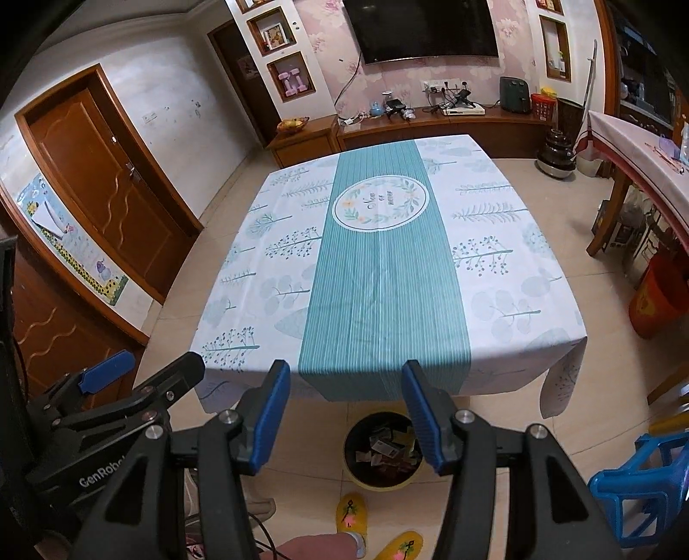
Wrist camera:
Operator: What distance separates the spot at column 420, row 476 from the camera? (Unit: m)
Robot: about 0.705 m
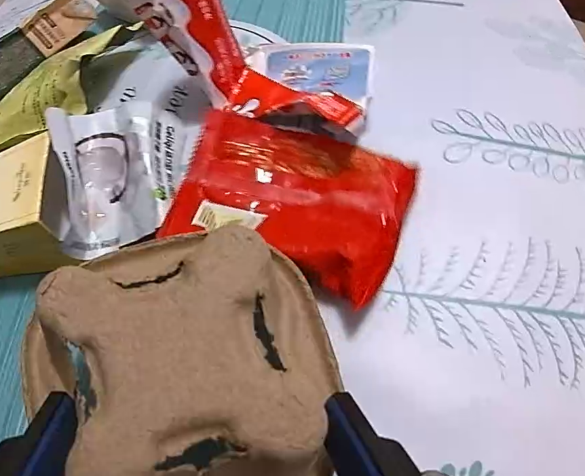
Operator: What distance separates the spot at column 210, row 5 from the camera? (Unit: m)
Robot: about 0.180 m
